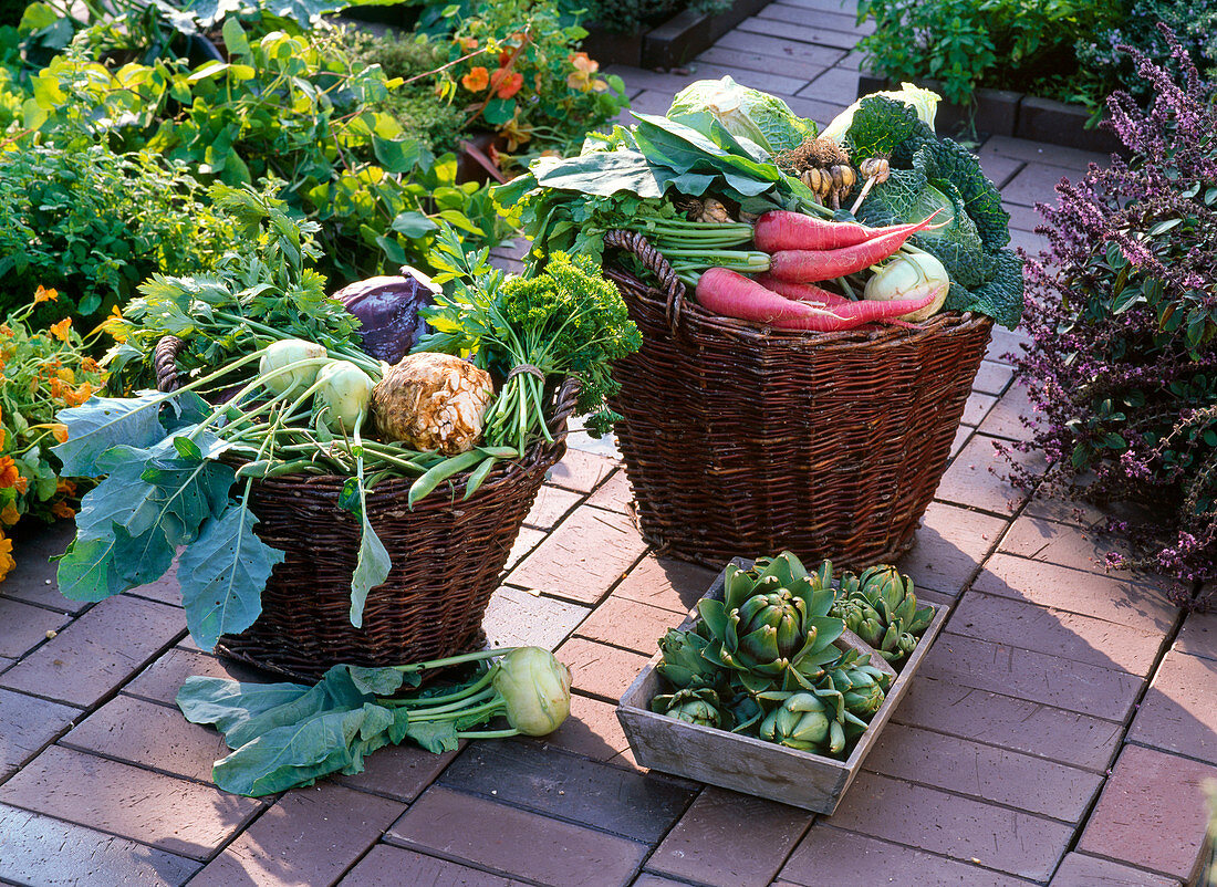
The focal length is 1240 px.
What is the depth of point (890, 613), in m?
2.596
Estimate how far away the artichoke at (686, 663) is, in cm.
244.7
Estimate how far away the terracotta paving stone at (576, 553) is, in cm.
311.5
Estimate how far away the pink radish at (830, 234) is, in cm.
266.0
